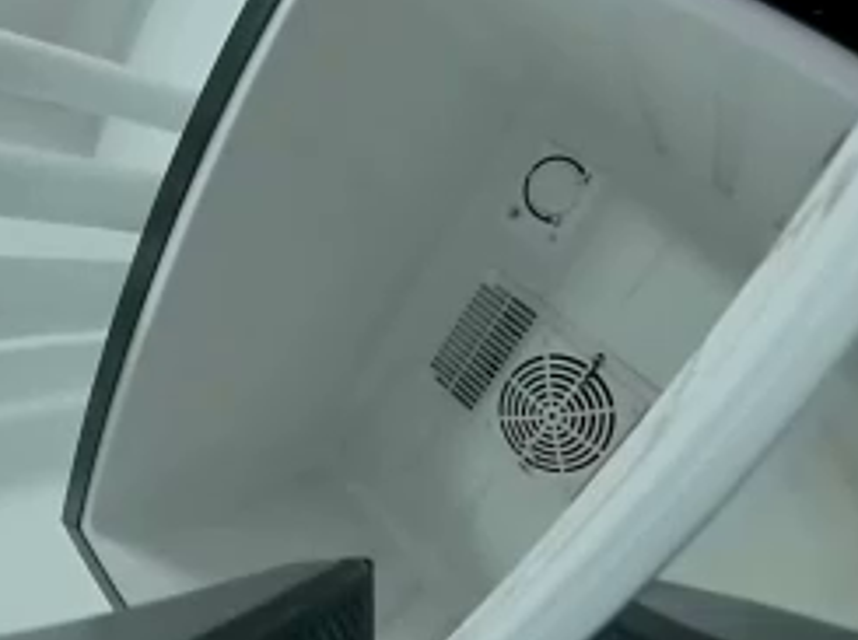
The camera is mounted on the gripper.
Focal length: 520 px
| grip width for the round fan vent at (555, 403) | 3.0 in. |
